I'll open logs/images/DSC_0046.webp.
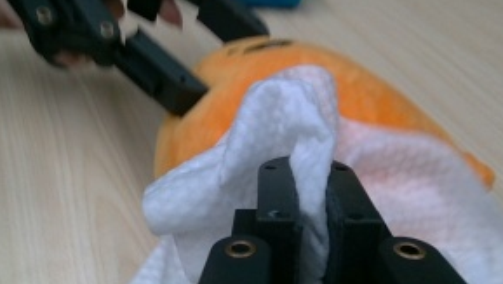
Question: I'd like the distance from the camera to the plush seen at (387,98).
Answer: 0.139 meters.

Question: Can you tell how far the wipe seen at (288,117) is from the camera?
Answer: 0.101 meters.

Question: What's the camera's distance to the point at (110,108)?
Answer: 0.268 meters.

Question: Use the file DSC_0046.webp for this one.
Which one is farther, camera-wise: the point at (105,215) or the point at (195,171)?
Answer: The point at (105,215).

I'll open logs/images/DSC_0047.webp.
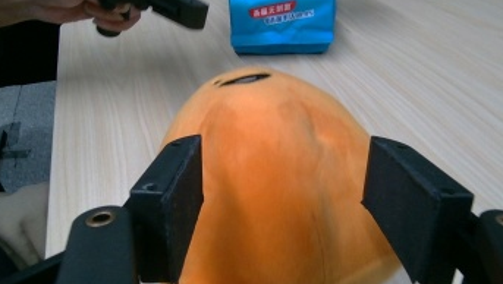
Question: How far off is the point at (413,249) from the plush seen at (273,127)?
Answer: 0.065 meters.

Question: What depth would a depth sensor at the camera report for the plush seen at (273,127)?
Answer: 0.124 meters.

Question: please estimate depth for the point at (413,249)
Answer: 0.076 meters.

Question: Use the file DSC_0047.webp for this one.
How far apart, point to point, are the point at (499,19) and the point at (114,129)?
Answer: 0.462 meters.

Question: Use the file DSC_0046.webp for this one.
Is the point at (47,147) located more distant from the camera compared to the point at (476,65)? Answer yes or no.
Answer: No.

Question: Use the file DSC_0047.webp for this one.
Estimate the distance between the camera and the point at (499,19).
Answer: 0.385 meters.

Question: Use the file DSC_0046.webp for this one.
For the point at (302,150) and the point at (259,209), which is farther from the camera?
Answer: The point at (302,150).

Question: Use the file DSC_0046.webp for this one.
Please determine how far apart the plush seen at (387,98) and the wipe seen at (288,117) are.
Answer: 0.056 meters.

